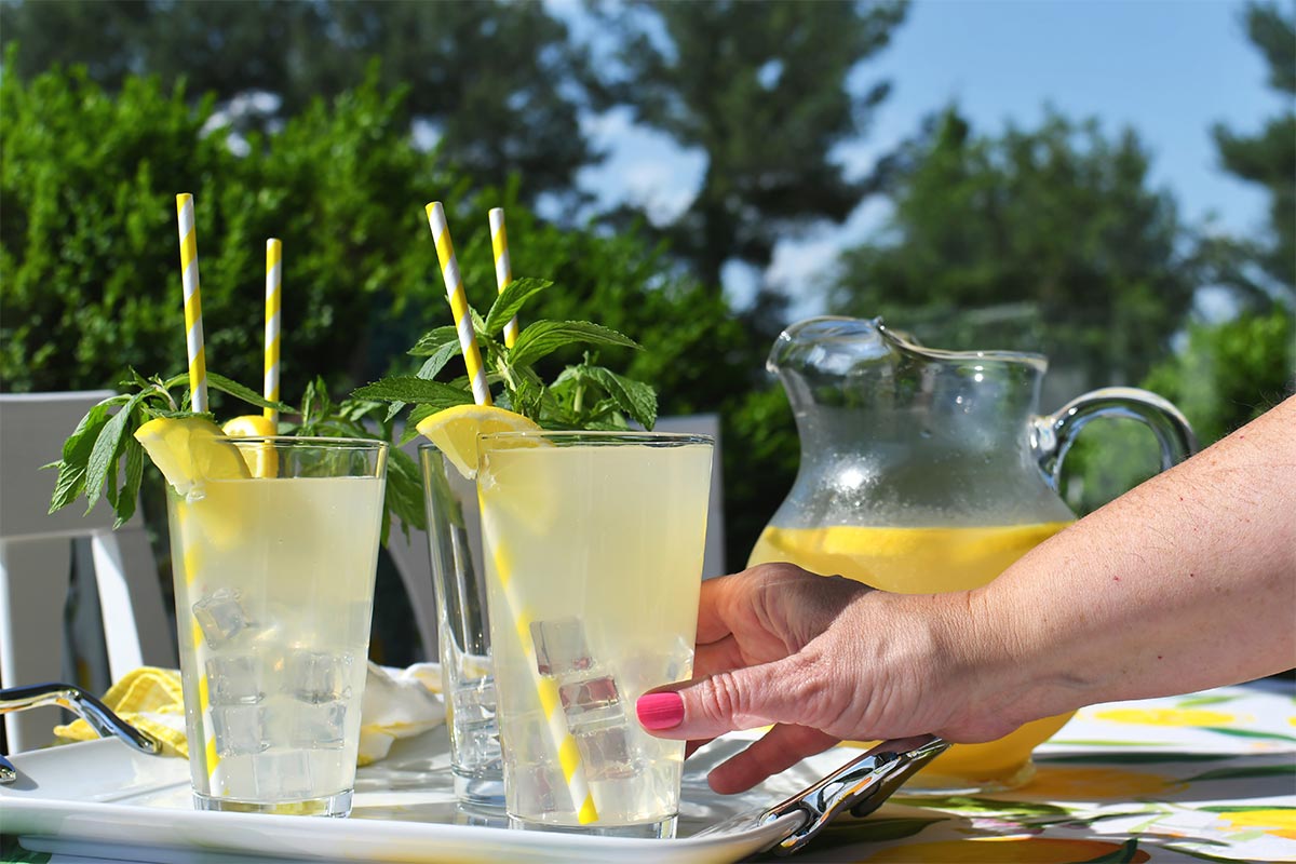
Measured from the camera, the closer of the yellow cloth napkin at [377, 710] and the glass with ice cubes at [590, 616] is the glass with ice cubes.
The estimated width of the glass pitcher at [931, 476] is 0.194 m.
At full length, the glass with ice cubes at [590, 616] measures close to 0.137 m.
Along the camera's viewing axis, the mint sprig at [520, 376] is 0.750 m out.
